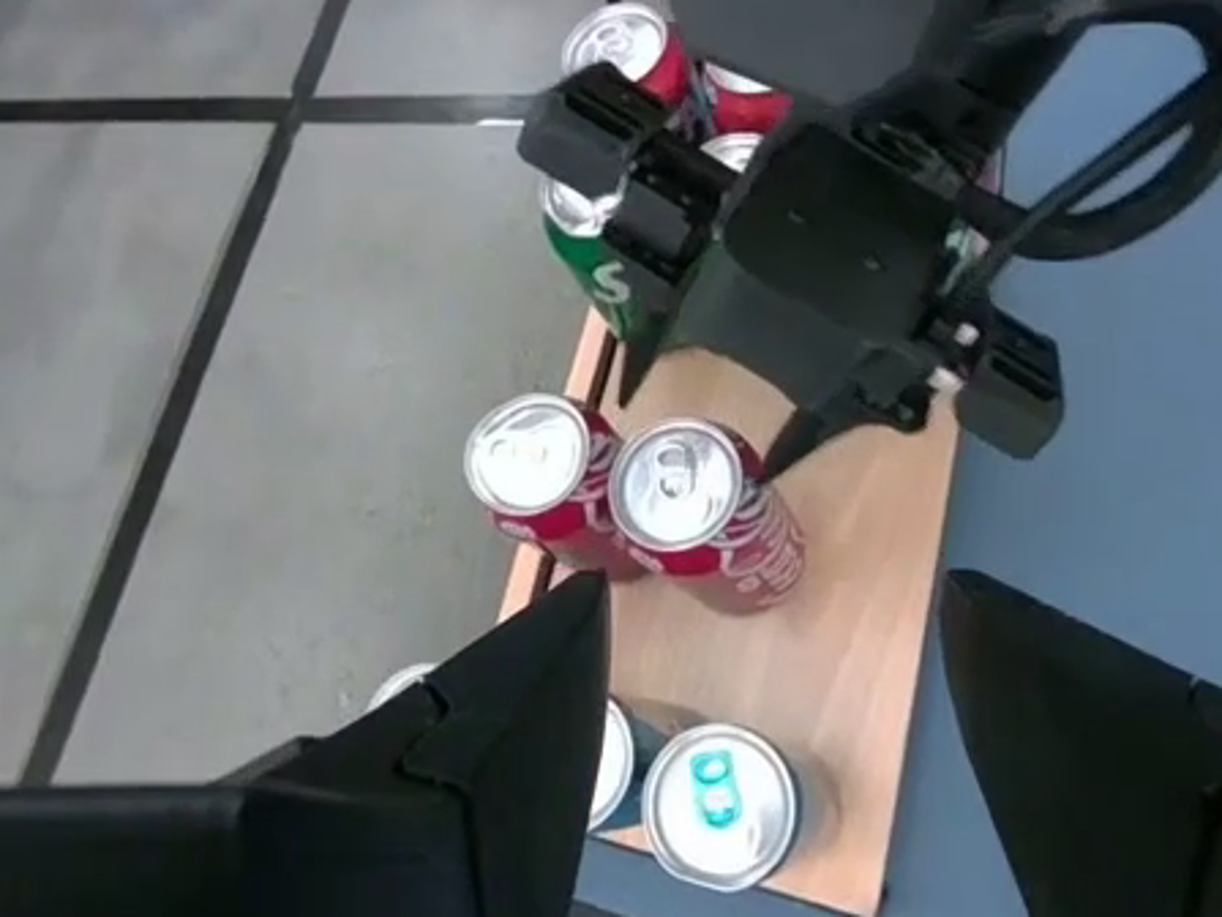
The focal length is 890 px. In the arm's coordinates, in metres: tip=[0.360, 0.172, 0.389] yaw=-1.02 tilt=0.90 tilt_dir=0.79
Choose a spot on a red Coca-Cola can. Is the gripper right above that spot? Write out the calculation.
Red Coca-Cola can: pixel (705, 519)
Spot straight below the gripper: (938, 863)
Error right in the image: about -0.062 m
Error up in the image: about 0.104 m
Image right, in the arm's axes = (cos(yaw), sin(yaw)) = (cos(-1.02), sin(-1.02)) = (0.523, -0.852)
Image up, in the arm's axes = (-sin(yaw), cos(yaw)) = (0.852, 0.523)
Move = error right * image right + error up * image up = -0.062 * (0.523, -0.852) + 0.104 * (0.852, 0.523) = (0.056, 0.107) m
Target = tip + move = (0.360, 0.172) + (0.056, 0.107) = (0.416, 0.279) m
Distance to move = sqrt(0.056^2 + 0.107^2) = 0.121 m
Lined up (within 0.02 m)? 0.121 >= 0.02, so no
